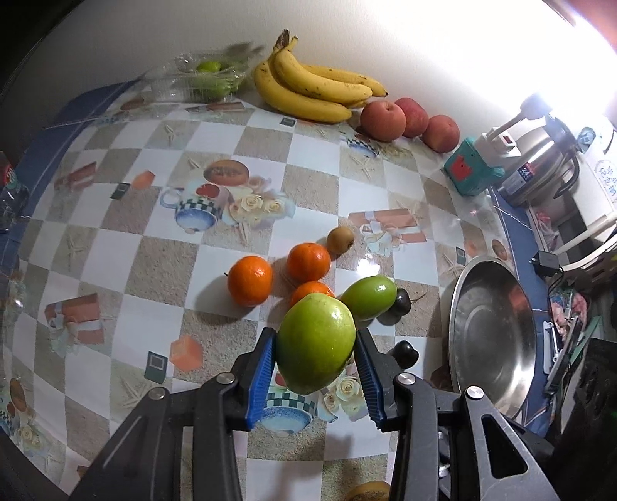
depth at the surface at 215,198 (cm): 22.6
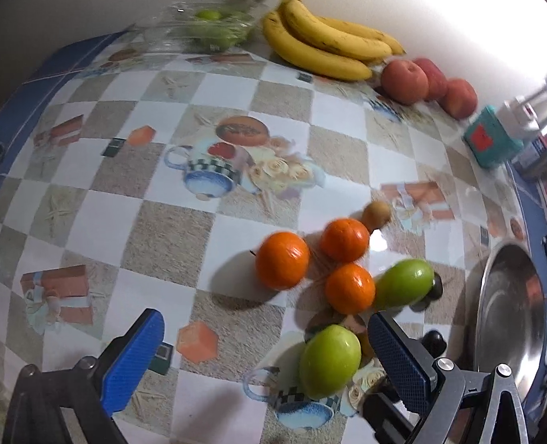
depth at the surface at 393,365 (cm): 7.7
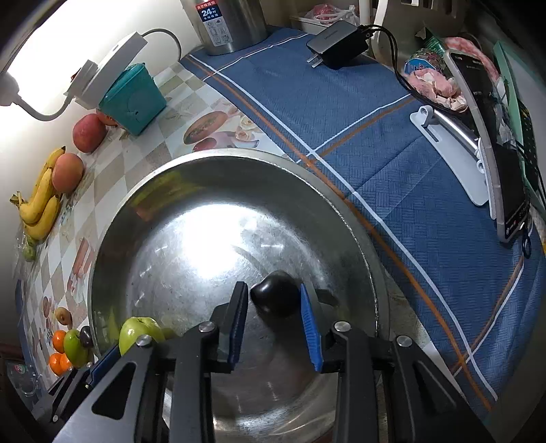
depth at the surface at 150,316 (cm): 15.1
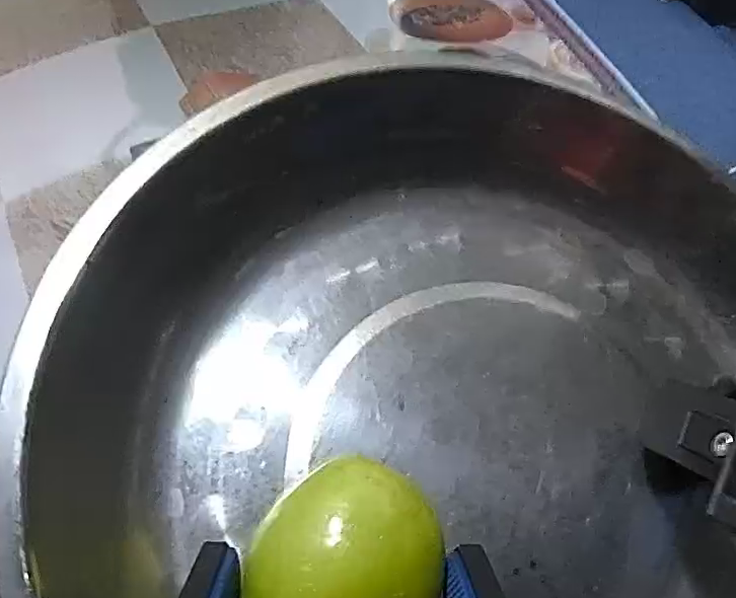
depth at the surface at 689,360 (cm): 18.0
